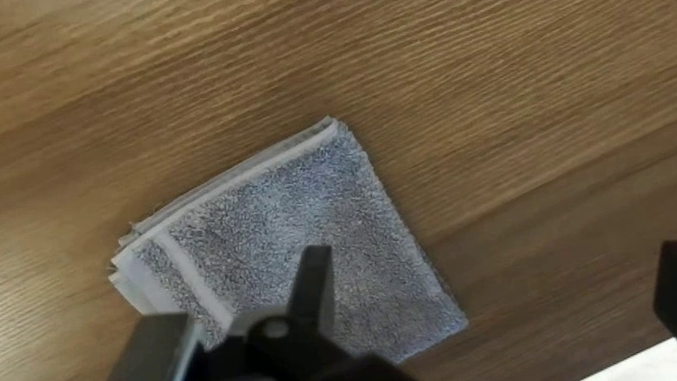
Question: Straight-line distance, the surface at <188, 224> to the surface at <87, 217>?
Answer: Around 0.067 metres

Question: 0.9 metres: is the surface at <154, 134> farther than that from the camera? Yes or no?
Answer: No

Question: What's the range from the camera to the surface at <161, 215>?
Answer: Around 0.382 metres

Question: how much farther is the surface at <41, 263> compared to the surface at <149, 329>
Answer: Around 0.285 metres

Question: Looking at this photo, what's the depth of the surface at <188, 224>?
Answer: Around 0.373 metres

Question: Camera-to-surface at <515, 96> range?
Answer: Around 0.370 metres

